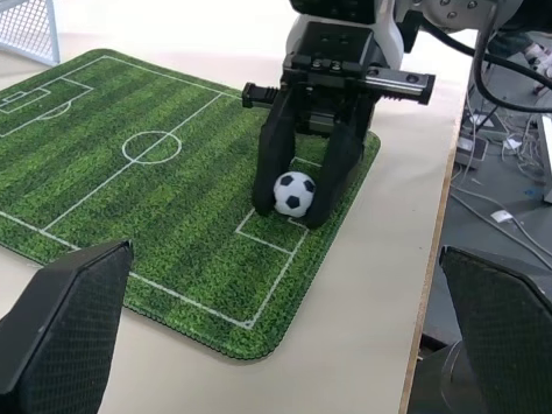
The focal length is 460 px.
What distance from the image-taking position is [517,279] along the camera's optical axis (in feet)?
0.253

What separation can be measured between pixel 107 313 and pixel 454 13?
296 mm

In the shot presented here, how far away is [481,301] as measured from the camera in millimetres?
87

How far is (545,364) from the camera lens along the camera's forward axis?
0.227ft

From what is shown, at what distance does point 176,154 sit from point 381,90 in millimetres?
117

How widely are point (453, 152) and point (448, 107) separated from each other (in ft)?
0.232

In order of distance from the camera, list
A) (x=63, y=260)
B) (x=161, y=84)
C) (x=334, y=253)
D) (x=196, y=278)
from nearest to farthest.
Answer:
1. (x=63, y=260)
2. (x=196, y=278)
3. (x=334, y=253)
4. (x=161, y=84)

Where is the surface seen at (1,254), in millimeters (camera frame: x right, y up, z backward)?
(-117, -20, -188)

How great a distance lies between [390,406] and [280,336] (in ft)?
0.153

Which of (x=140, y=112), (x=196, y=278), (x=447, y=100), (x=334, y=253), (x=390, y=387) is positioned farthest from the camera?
(x=447, y=100)

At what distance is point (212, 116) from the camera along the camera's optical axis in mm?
305

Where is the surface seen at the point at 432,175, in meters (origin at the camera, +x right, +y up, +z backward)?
(0.097, 0.019, -0.291)

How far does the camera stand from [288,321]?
0.592 feet

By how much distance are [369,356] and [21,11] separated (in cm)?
43.1

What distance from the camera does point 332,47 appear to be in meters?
0.249

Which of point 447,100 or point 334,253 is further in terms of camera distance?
point 447,100

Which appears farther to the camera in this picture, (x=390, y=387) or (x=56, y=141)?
(x=56, y=141)

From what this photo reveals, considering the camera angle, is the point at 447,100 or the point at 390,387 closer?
the point at 390,387

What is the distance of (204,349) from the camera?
0.549ft

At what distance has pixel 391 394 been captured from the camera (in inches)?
6.47

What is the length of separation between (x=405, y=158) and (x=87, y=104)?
0.208 metres

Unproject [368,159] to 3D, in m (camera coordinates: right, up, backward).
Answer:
(0.057, 0.029, -0.291)

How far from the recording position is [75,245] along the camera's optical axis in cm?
19.6
